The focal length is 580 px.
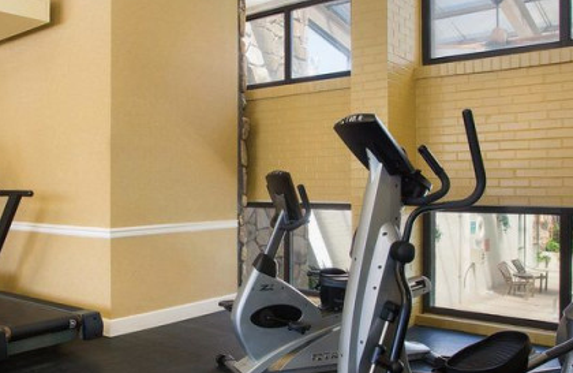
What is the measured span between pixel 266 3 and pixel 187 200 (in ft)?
7.38

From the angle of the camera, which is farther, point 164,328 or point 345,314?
point 164,328

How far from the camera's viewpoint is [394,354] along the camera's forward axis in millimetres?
2581

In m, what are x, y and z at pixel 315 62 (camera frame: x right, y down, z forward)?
(0.27, -1.21, 5.77)

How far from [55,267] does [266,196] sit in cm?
222

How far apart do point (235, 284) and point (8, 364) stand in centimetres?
241

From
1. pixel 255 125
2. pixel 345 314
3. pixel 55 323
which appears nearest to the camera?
pixel 345 314

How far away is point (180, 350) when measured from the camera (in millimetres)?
4192

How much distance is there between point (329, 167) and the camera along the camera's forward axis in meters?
5.56

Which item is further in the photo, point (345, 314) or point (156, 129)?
point (156, 129)

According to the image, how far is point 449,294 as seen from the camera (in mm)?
5126

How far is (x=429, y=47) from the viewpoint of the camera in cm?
515

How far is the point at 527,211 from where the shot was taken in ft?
15.5

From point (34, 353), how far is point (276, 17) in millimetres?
3984

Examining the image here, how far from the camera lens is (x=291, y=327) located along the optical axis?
368cm

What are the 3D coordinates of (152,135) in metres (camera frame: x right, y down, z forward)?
(-1.14, -0.43, 4.84)

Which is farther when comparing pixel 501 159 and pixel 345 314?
pixel 501 159

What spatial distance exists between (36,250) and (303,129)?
2743 mm

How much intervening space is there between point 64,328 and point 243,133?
2.69 m

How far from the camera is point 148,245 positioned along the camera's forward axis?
481 centimetres

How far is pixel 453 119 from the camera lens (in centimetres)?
496

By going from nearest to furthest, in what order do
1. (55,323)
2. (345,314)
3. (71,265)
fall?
(345,314), (55,323), (71,265)

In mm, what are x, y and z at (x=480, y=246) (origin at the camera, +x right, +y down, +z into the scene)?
(1559, 490, 5005)
